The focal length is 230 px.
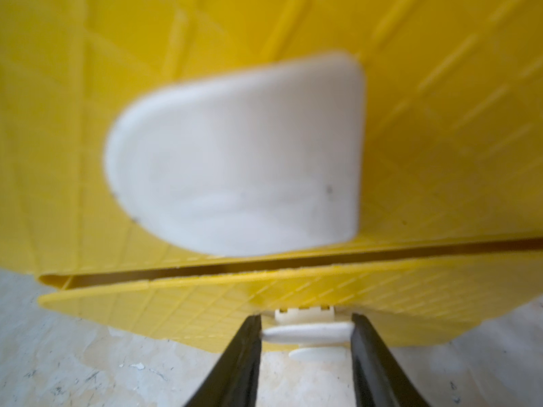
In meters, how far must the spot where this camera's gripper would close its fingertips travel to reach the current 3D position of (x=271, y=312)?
0.014

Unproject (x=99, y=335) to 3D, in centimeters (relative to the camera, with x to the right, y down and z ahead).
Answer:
(-15.9, 11.6, 23.9)

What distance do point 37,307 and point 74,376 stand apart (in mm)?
101

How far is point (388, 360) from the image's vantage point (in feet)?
0.213

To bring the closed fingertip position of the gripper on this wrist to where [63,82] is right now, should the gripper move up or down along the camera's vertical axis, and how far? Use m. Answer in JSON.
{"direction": "up", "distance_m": 0.068}

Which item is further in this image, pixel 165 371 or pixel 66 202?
pixel 165 371

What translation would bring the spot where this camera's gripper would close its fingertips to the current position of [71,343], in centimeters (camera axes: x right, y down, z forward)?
(-19.8, 7.3, 14.7)

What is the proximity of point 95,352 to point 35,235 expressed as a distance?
223 millimetres

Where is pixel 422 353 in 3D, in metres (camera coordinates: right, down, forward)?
(0.115, 0.106, 0.162)

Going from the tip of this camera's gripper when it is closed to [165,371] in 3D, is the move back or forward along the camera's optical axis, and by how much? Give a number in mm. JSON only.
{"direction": "forward", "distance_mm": 109}

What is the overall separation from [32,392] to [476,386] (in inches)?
13.88

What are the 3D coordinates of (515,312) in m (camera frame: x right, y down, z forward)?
(0.193, 0.081, 0.159)

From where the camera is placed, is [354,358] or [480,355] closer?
[354,358]

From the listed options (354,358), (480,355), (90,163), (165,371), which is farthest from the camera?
(165,371)

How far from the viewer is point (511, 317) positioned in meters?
0.158

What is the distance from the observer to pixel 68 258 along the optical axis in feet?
0.253

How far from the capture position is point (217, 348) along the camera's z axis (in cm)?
15.8

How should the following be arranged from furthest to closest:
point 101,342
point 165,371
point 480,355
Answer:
point 101,342
point 165,371
point 480,355

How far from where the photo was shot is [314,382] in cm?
17.0

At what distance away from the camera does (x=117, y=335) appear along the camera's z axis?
0.234 m

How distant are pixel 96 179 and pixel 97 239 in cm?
2.3

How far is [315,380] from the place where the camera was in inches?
6.74

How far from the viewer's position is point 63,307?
10.3 cm

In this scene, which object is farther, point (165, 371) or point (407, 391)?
point (165, 371)

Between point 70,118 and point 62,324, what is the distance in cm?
29.7

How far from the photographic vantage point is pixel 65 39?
0.041 meters

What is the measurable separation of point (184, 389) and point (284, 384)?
81mm
